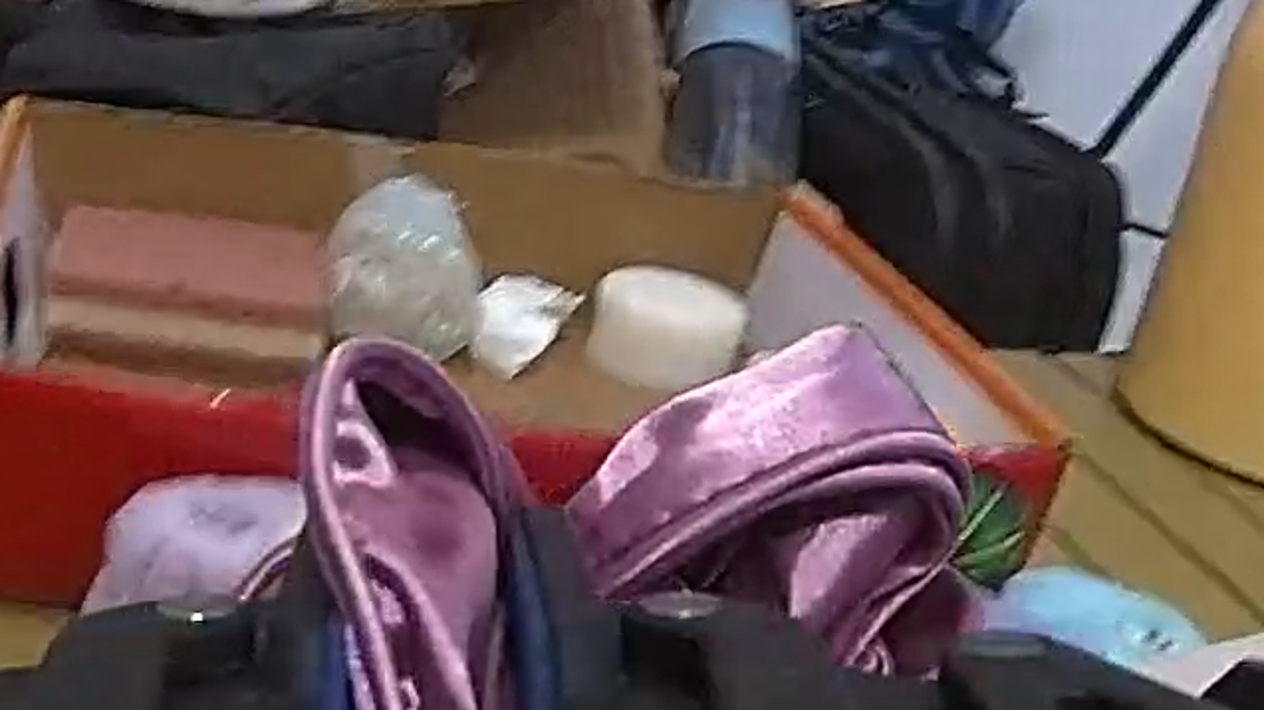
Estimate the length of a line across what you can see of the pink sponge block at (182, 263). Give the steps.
Real size ≈ 9.9 cm
Endpoints: (51, 247), (326, 281)
Size in pixels = √((326 - 51)² + (281 - 247)²) = 277 px
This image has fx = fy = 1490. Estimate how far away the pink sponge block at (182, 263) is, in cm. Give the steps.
Distance from the camera = focal length × real size / size in pixels = 1490 × 9.9 / 277 = 53.3 cm
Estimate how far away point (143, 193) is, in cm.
56.1
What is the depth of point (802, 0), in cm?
104.9
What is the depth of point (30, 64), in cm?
63.1
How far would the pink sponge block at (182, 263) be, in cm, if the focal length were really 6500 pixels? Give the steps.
Distance from the camera = focal length × real size / size in pixels = 6500 × 9.9 / 277 = 232.3 cm
